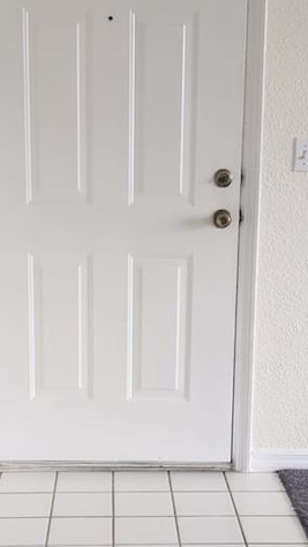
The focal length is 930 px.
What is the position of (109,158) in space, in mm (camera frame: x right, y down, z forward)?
(-147, -374, 3088)

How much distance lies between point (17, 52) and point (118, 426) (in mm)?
1296

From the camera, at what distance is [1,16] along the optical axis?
9.93 ft

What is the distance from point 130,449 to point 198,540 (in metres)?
0.58

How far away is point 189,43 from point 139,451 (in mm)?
1392

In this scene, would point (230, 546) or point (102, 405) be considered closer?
point (230, 546)

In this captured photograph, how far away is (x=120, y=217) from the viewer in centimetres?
312

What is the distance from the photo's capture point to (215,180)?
122 inches

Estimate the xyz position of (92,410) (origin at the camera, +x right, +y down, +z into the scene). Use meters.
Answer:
(-0.21, 0.48, 3.23)

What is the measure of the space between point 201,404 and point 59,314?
1.92ft

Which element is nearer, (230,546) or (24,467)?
(230,546)

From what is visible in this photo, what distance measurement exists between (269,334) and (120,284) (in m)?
0.54

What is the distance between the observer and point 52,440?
324 cm

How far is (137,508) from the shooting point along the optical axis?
9.73ft

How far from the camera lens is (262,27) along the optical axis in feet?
9.93

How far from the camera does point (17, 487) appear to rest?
312cm

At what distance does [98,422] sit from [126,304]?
43cm

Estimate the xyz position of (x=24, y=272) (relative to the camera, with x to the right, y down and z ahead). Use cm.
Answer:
(-43, 0, 315)

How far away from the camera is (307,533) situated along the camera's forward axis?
280 cm

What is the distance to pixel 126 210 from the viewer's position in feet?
10.2
